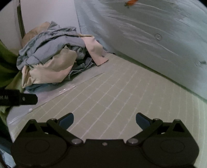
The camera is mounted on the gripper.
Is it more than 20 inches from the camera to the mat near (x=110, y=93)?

no

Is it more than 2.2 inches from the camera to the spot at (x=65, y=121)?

yes

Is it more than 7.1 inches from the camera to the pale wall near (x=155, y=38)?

yes

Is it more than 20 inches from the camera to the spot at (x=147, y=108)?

no

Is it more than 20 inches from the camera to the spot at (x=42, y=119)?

no

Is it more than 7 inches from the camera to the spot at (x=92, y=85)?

yes

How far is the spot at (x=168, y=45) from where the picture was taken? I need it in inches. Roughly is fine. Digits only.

11

